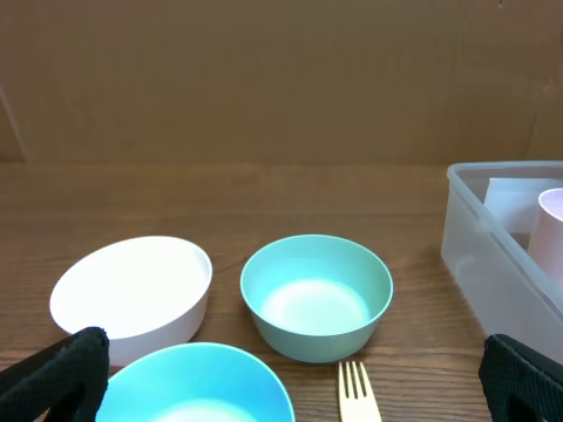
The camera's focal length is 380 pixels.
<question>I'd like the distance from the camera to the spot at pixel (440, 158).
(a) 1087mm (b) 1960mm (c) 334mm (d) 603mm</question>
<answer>d</answer>
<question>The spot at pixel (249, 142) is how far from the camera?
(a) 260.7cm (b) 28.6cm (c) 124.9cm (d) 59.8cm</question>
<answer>d</answer>
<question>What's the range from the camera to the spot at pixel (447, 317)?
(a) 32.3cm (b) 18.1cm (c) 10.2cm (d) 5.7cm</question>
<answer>a</answer>
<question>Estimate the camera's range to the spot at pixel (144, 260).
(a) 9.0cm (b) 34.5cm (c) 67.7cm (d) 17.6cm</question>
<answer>b</answer>
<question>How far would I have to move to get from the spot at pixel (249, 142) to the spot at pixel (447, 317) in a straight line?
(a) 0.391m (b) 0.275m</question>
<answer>a</answer>
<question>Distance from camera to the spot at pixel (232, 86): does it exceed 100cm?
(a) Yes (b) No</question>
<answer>b</answer>
